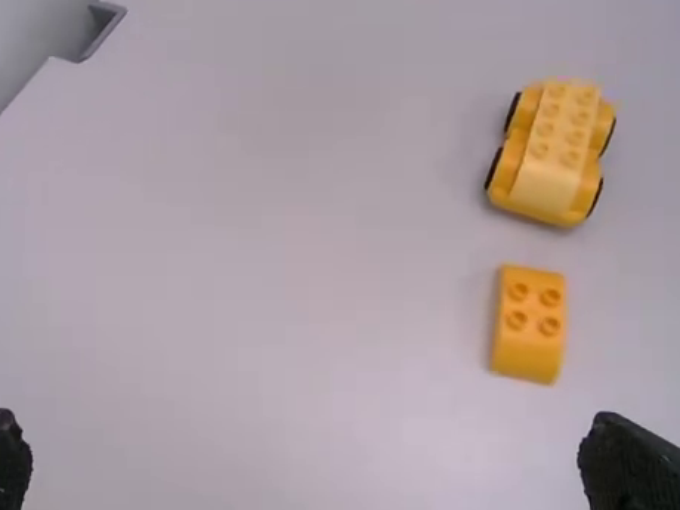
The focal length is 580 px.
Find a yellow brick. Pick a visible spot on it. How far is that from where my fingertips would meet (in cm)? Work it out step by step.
Where the fingertips would meet: at (301, 444), depth ≈ 9.5 cm
Yellow brick: at (529, 318), depth ≈ 29.3 cm
Forward = object depth − fingertip depth = 29.3 − 9.5 = 19.8 cm
Right of the fingertips ≈ 11.7 cm
Down from the fingertips ≈ 0.8 cm
Straight-line distance = √(forward² + right² + down²) = √(19.8² + 11.7² + 0.8²) = 23.0 cm
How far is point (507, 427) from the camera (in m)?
0.287
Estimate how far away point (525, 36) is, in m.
0.418
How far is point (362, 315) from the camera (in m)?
0.320
